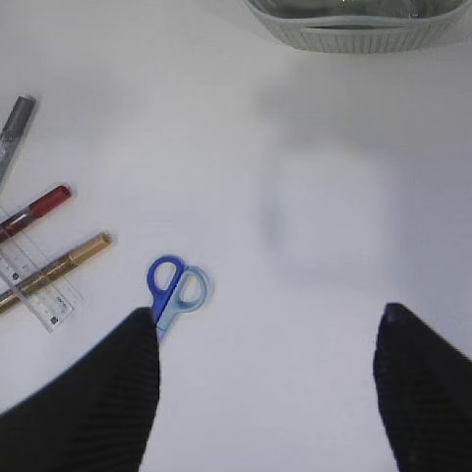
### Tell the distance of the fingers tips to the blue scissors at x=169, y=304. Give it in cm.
28.3

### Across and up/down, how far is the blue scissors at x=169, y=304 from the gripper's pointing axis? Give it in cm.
7.2 to the left, 15.2 down

